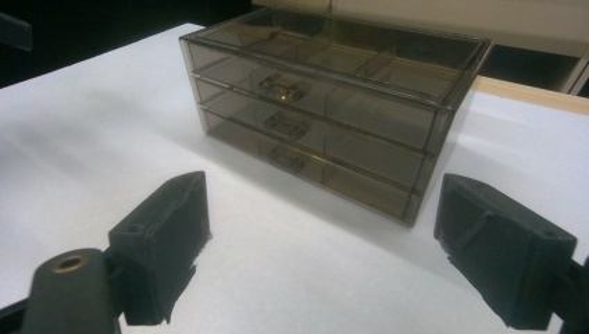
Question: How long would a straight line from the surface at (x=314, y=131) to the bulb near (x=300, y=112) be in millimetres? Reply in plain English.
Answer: I can't tell, because I don't see any bulb.

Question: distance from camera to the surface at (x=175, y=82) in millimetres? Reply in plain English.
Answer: Close to 434 mm.

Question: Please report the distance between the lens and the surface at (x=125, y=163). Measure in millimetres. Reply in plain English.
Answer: It's about 305 mm away.

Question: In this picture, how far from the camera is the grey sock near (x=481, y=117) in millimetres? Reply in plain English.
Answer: I can't see the grey sock here.

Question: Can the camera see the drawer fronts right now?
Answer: yes

